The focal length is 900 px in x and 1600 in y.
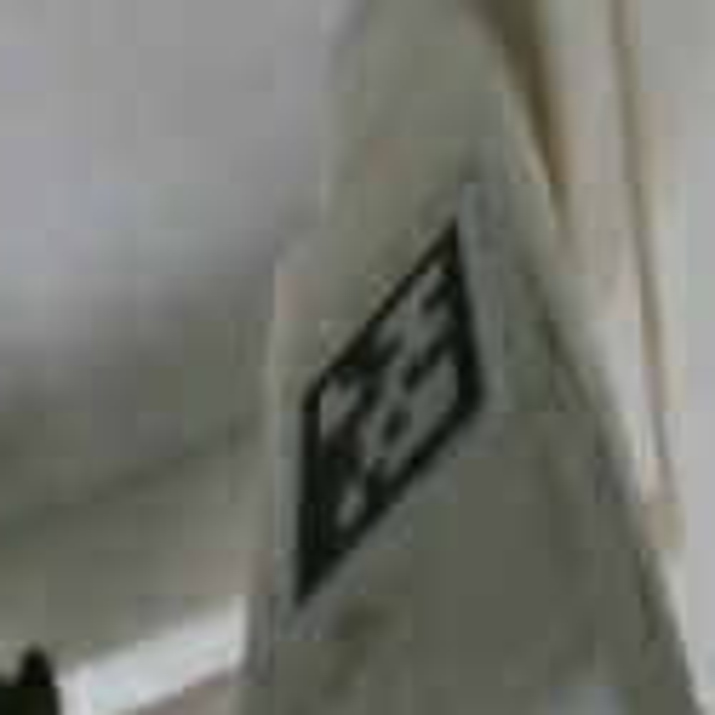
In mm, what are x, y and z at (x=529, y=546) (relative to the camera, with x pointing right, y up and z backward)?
(12, -7, -62)

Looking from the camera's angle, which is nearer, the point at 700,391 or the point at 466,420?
the point at 466,420

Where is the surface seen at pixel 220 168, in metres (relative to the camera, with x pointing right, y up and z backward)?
(-0.021, 0.017, -0.141)

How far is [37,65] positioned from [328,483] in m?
0.075

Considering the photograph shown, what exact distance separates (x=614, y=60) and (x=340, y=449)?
4.7cm

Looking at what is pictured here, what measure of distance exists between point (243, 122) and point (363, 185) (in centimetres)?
3.3

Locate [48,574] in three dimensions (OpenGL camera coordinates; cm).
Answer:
(-5.1, -2.0, -15.3)

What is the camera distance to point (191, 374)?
152 millimetres

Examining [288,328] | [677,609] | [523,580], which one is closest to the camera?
[523,580]

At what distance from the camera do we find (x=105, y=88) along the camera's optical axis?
5.40 inches

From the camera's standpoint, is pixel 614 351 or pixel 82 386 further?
pixel 82 386

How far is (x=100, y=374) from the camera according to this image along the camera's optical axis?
0.151 meters

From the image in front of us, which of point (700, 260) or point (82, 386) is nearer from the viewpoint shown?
point (700, 260)

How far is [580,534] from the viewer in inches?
2.42

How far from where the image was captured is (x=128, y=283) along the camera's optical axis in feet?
0.481

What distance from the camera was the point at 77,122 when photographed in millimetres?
139

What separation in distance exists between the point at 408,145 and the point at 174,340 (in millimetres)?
57

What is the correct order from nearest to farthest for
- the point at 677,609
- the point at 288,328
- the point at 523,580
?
the point at 523,580 < the point at 288,328 < the point at 677,609

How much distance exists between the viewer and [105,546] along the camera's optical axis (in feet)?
0.498

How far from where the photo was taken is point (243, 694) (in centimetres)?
7.9

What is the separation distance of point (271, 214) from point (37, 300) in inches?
1.54

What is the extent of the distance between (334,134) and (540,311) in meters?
0.054

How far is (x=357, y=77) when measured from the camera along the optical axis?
12.8 cm
